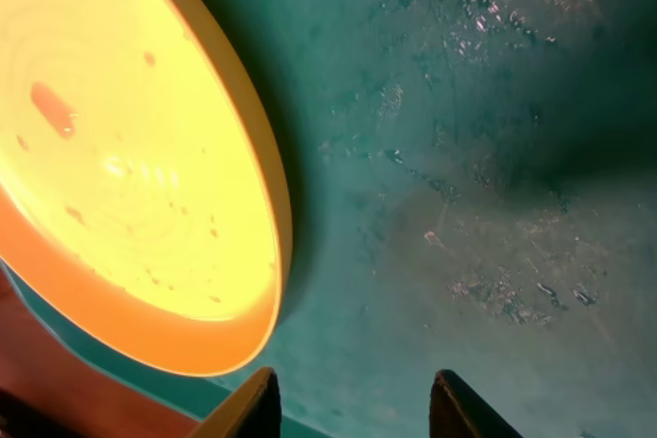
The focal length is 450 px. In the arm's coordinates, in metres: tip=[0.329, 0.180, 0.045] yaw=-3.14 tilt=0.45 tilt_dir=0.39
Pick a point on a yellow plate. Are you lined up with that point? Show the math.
Yellow plate: at (92, 137)
Spot straight below the gripper: (425, 256)
Gap right in the picture ≈ -0.132 m
Gap up in the picture ≈ 0.015 m
Picture right, in the arm's axes = (cos(yaw), sin(yaw)) = (cos(-3.14), sin(-3.14)) = (-1.000, -0.002)
Picture up, in the arm's axes = (-sin(yaw), cos(yaw)) = (0.002, -1.000)
Move = gap right × picture right + gap up × picture up = -0.132 × (-1.000, -0.002) + 0.015 × (0.002, -1.000) = (0.132, -0.015) m
Goal = tip + move = (0.329, 0.180) + (0.132, -0.015) = (0.461, 0.165) m
Length of the move = √(0.132² + (-0.015)²) = 0.133 m
Lined up (within 0.02 m)? 0.133 ≥ 0.02, so no
